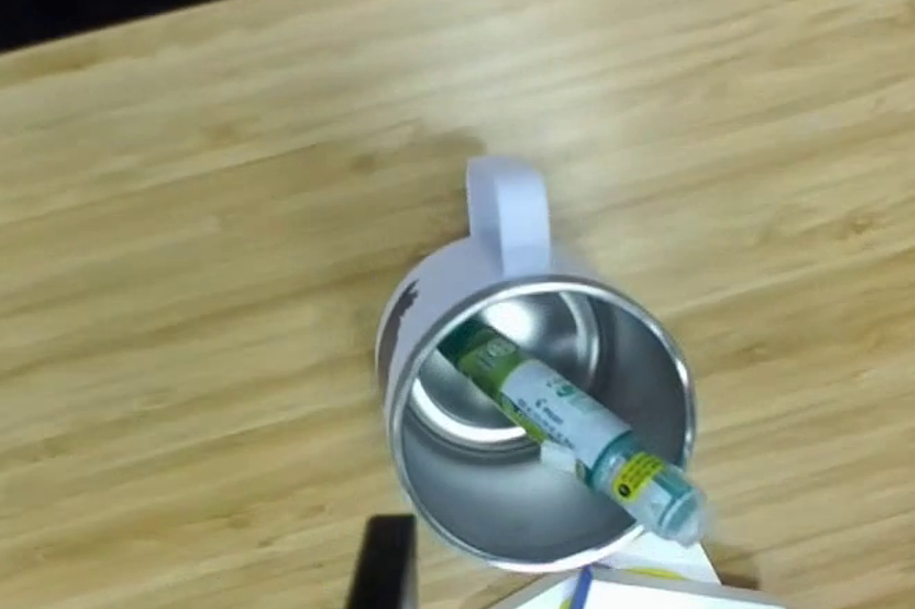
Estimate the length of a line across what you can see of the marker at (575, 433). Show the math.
True size ≈ 2.2 cm
Opposite edges: (554, 462), (599, 403)
Apparent size = √((599 - 554)² + (462 - 403)²) = 74 px
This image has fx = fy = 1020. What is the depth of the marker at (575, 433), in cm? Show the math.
Distance from the camera = focal length · true size / apparent size = 1020 · 2.2 / 74 = 30.3 cm
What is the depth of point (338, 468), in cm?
38.4
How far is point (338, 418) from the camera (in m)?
0.38
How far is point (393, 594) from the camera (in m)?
0.13
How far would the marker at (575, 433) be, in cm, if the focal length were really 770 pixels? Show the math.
Distance from the camera = focal length · true size / apparent size = 770 · 2.2 / 74 = 22.9 cm
